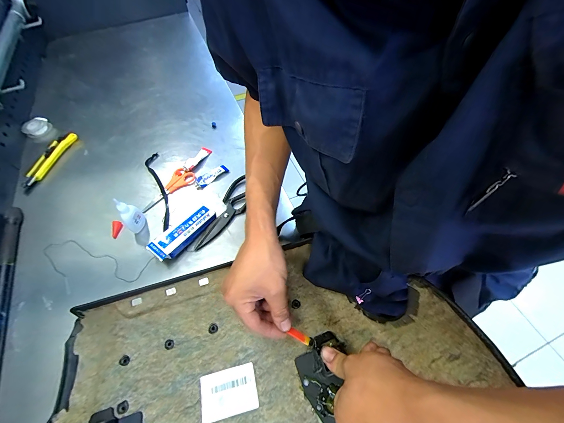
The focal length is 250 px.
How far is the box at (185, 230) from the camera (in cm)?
45.7
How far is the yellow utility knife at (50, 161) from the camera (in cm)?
58.5
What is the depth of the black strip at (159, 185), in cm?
52.7
